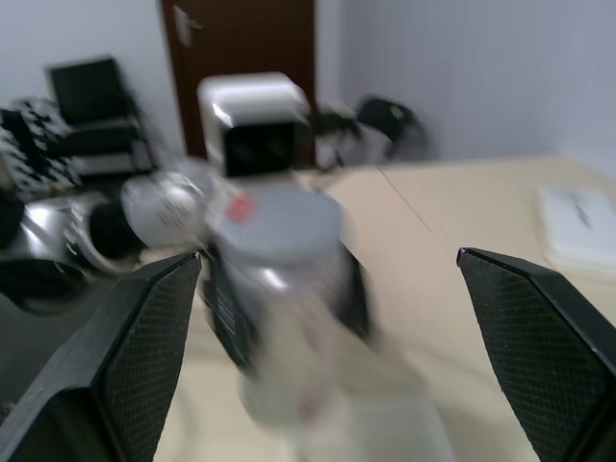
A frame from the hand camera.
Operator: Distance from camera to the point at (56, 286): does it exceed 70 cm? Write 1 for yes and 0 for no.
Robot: 0
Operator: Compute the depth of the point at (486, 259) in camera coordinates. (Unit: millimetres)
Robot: around 91 mm
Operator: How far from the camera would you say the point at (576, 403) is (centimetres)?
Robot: around 6.1 cm
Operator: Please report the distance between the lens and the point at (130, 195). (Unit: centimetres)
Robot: around 27.7 cm
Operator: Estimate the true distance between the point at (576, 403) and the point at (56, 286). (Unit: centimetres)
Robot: around 33.7 cm
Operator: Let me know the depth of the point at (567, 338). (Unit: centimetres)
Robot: around 6.3 cm
